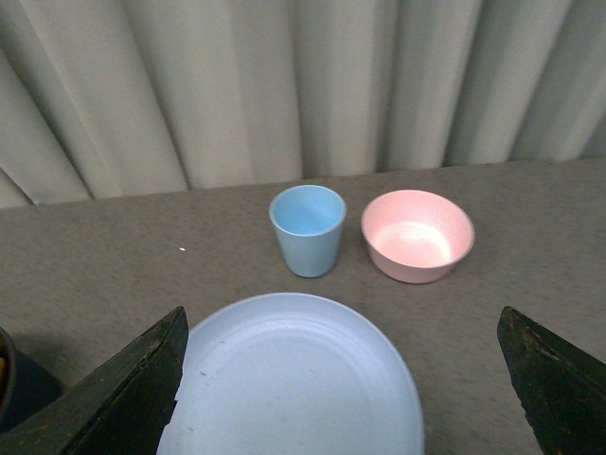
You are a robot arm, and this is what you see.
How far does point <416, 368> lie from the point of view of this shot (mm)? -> 350mm.
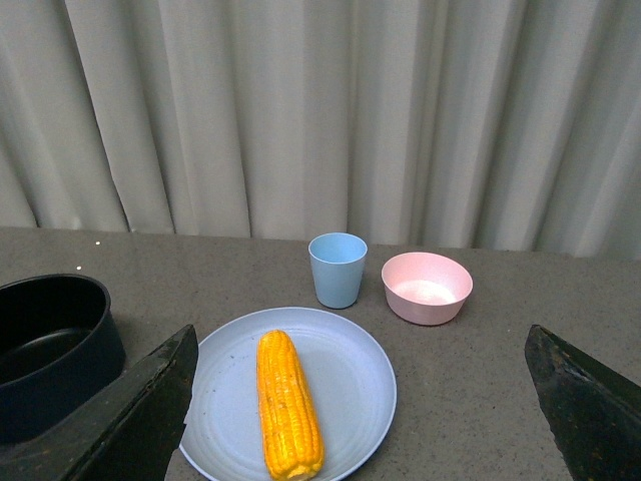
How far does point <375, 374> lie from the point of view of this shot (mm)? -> 430mm.
